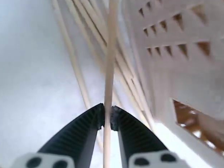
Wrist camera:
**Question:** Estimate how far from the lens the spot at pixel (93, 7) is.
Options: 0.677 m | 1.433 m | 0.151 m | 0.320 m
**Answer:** 0.151 m

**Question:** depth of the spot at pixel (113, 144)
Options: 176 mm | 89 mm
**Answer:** 176 mm

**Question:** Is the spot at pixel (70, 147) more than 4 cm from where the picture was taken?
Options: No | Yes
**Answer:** Yes

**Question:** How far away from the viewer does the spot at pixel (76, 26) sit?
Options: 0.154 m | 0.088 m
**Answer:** 0.154 m

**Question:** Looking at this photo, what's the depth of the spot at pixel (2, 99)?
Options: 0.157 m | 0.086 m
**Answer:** 0.157 m

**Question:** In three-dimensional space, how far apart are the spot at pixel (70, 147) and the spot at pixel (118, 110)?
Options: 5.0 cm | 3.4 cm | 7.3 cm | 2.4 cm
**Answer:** 5.0 cm

